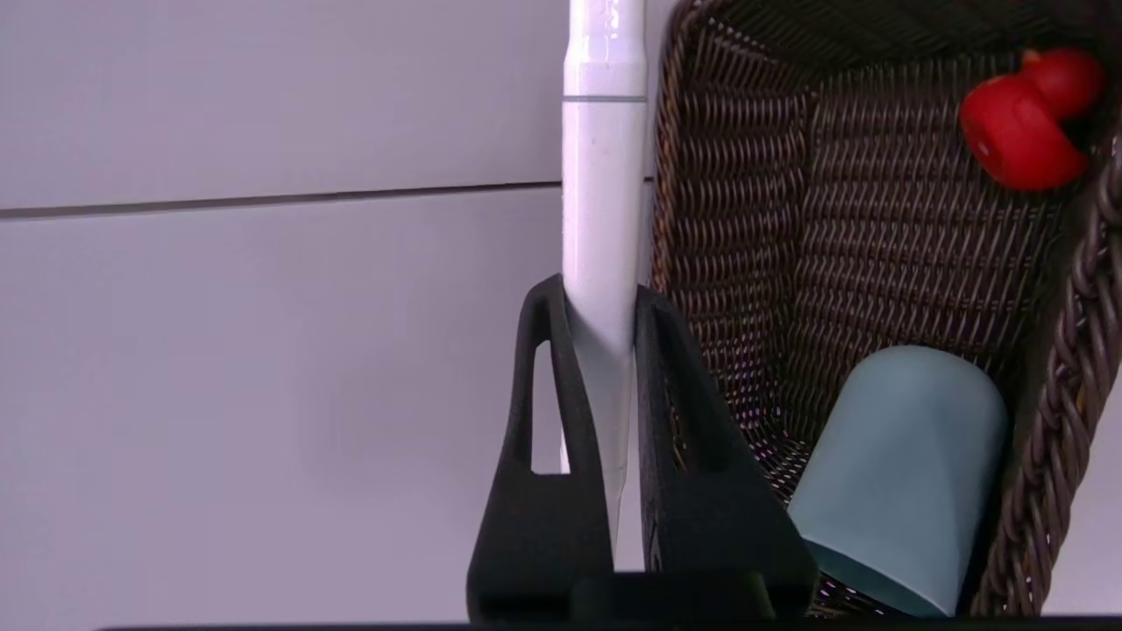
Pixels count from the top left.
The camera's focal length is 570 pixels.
Question: How long is the blue cup? Give it in mm. A rough figure will do.
Answer: Roughly 116 mm

Question: Camera-wise, the blue cup or the dark basket, which is closer?
Answer: The blue cup

